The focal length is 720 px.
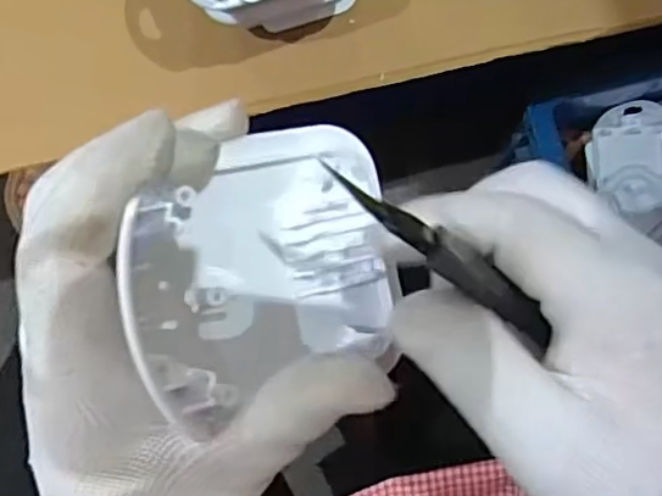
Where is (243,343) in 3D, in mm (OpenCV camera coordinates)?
(-27, 29, 230)

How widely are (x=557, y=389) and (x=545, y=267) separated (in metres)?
0.032

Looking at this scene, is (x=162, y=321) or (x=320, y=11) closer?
(x=162, y=321)

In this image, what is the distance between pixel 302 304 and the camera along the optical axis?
0.240 metres

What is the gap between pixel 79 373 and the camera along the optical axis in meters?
0.192

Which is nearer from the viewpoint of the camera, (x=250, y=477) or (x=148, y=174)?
(x=148, y=174)

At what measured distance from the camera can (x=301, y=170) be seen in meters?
0.240

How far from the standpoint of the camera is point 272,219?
236mm

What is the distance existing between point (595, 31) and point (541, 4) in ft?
0.129

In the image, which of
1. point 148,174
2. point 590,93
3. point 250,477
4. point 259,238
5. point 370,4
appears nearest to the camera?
point 148,174

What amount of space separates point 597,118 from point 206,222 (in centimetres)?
57.5

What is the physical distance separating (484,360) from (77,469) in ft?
0.363

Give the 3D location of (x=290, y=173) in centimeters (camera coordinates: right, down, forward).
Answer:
(-1.3, -2.5, 23.8)

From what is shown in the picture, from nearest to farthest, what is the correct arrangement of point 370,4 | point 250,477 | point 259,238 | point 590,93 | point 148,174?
point 148,174 < point 250,477 < point 259,238 < point 370,4 < point 590,93

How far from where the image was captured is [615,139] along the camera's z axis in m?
0.704

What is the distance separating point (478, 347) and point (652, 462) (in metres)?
0.053

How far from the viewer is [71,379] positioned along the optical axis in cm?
19.2

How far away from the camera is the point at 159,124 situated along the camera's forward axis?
0.185 meters

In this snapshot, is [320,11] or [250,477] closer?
[250,477]

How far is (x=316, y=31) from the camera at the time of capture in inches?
18.09

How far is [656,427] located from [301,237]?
0.392 feet

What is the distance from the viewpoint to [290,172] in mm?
238

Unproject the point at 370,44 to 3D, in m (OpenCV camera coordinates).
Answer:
(0.025, -0.131, 0.456)
